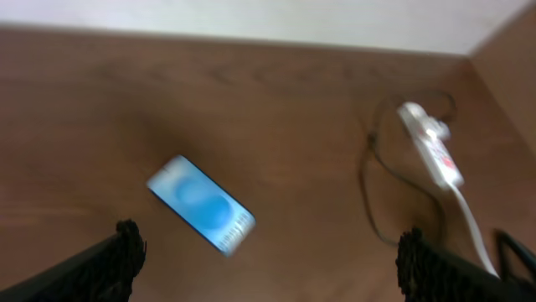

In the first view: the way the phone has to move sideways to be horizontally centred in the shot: right.
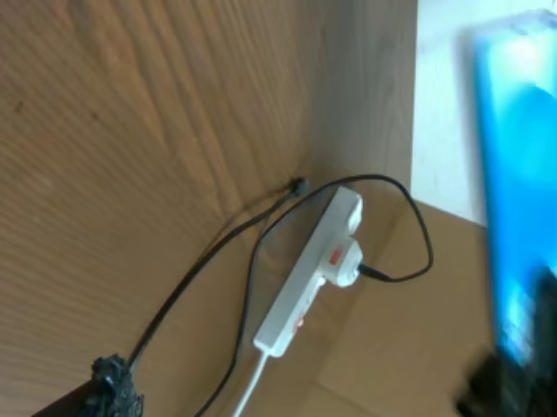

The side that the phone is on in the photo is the right.
